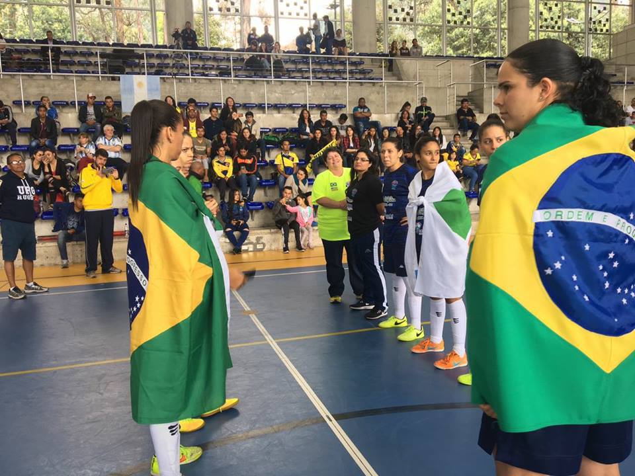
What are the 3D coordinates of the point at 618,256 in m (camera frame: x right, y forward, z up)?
(0.79, 1.40, -0.05)

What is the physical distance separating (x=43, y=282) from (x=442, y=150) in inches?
353

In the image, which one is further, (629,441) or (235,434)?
(235,434)

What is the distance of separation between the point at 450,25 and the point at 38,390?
23.2 m

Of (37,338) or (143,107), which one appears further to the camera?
(37,338)

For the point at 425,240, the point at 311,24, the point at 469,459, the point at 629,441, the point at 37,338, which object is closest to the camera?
the point at 629,441

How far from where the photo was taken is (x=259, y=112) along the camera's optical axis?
15.7 meters

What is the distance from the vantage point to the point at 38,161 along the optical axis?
9.70 m

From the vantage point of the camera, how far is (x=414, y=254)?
15.0ft

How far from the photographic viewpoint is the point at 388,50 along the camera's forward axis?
22.4 m

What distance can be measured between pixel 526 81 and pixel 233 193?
942cm

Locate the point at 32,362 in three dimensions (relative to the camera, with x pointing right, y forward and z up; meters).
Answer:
(-2.46, 4.60, -1.08)

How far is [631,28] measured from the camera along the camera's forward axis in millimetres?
22688

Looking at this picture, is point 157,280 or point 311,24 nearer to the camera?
point 157,280

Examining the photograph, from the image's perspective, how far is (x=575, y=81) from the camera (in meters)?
1.43

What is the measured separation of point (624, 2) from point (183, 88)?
68.8 ft

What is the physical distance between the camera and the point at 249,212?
11039mm

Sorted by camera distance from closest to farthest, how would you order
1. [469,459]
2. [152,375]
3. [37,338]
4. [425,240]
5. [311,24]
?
[152,375], [469,459], [425,240], [37,338], [311,24]

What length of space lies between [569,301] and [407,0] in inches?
932

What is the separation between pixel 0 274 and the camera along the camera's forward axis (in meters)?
8.66

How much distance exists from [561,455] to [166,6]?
2087 centimetres

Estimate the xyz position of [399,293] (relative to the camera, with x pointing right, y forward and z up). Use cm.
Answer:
(83, 536, -56)

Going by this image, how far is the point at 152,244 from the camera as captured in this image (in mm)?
2305
